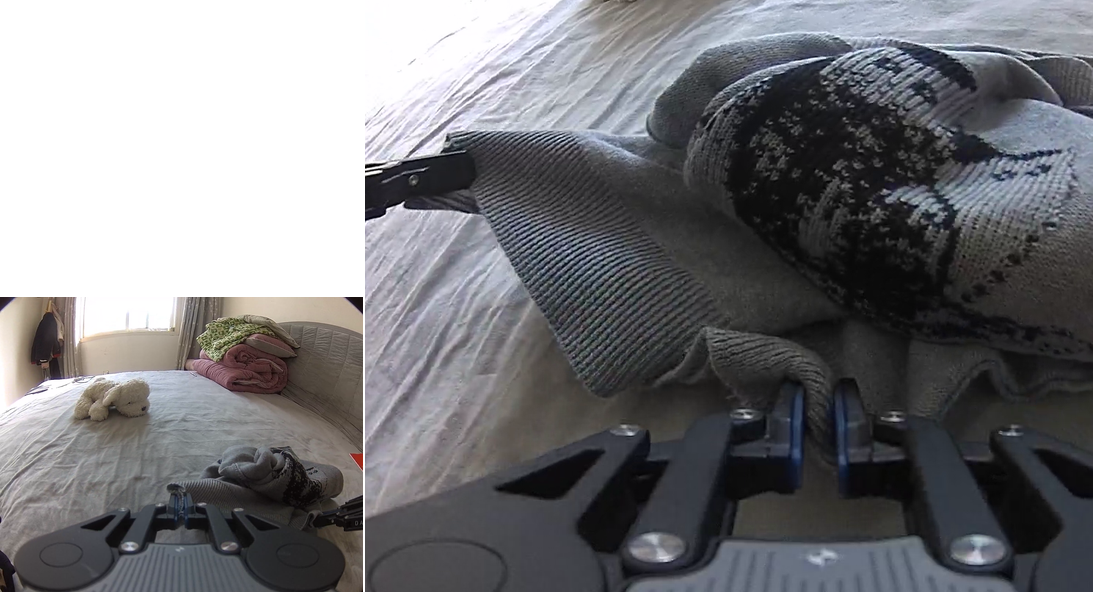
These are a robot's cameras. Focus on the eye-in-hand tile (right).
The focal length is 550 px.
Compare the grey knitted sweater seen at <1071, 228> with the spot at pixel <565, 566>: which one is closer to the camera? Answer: The spot at pixel <565, 566> is closer.
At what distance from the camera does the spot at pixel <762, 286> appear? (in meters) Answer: Its depth is about 0.179m.
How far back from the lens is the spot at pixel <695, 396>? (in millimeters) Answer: The camera is 190mm from the spot at pixel <695, 396>.
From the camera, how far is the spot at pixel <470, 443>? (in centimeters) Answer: Maybe 24.4cm.
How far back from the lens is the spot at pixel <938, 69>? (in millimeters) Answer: I'd say 148mm.
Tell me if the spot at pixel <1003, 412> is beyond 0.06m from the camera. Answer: Yes
